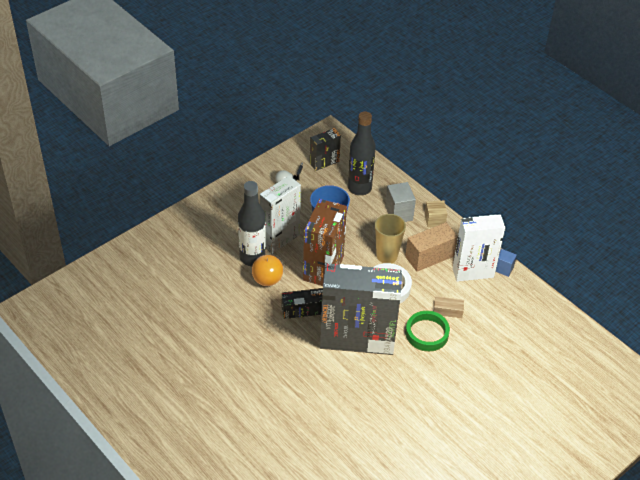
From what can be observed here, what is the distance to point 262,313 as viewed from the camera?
246.7 cm

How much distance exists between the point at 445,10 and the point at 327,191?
2390 mm

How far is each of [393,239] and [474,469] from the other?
552 millimetres

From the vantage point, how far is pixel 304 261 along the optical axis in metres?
2.48

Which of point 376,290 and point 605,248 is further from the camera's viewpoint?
point 605,248

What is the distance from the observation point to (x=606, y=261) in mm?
3849

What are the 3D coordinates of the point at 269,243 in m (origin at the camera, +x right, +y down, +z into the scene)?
(-0.116, 0.008, 2.565)

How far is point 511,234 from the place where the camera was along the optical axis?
392.1 cm

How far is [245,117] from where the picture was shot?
4.29 meters

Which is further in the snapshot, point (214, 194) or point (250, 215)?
point (214, 194)

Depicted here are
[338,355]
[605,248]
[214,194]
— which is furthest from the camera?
[605,248]

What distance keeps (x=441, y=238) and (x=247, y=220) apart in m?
0.44

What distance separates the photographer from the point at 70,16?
4.20 m

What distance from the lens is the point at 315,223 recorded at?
2417mm

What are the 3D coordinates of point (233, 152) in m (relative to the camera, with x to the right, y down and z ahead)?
(-0.321, -0.325, 4.159)

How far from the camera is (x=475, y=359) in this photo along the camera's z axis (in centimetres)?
239.9

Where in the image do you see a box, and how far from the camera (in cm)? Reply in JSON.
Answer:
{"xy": [281, 213], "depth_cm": 251.2}

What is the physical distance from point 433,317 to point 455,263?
0.15 m
